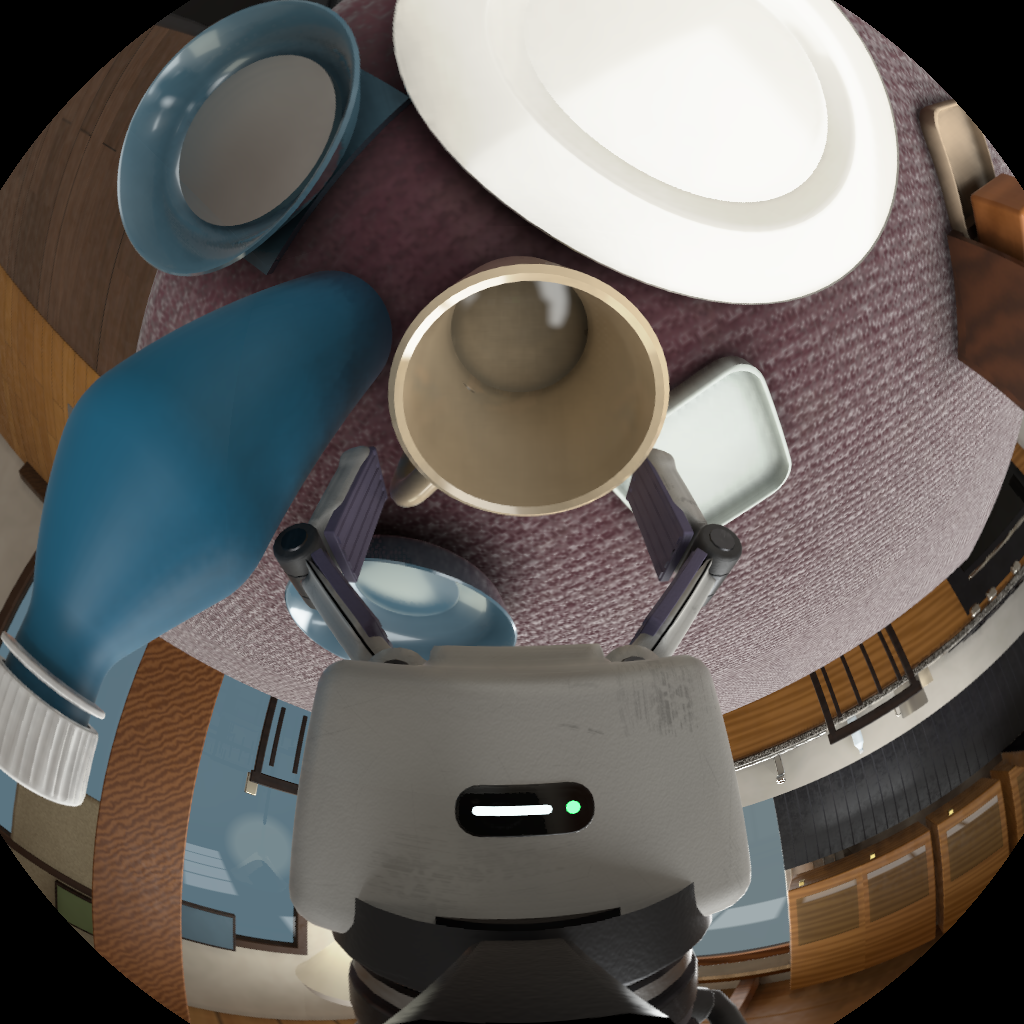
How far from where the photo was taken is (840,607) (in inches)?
15.38

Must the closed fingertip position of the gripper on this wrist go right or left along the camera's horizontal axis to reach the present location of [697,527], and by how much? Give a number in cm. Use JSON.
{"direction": "right", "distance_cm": 5.8}

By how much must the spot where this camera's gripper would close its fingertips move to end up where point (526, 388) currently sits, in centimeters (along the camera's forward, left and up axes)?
(3.9, -0.9, 4.6)

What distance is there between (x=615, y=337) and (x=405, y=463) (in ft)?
0.315

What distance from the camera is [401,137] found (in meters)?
0.090

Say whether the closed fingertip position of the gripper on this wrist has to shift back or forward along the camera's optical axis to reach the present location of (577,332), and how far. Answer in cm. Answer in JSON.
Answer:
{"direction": "forward", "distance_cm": 1.9}

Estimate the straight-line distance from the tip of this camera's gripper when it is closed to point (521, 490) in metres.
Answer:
0.017

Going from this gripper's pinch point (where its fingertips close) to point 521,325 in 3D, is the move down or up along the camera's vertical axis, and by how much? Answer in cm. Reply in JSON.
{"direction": "up", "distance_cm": 7.0}

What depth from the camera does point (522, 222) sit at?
123 millimetres

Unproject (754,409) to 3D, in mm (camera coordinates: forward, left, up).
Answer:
(181, -147, 62)

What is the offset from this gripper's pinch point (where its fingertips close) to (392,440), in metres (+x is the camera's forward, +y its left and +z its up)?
(0.063, 0.067, 0.025)

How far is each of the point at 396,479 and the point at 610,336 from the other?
9.8cm

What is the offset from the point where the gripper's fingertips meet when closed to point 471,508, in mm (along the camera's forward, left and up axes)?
(100, 25, -13)

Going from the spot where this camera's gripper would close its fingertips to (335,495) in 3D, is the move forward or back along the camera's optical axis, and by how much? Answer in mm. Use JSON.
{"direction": "back", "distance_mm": 32}

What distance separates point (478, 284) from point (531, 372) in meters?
0.103

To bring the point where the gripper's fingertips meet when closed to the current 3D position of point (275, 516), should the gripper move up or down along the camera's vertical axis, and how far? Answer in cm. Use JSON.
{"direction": "down", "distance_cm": 1.7}

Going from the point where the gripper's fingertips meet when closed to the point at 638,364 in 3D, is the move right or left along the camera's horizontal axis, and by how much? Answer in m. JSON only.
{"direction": "right", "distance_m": 0.038}

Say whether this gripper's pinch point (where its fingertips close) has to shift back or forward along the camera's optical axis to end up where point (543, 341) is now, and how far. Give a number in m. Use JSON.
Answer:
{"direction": "forward", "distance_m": 0.023}

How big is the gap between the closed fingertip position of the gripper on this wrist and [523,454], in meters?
0.009

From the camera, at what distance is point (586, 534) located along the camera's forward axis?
10.04 inches
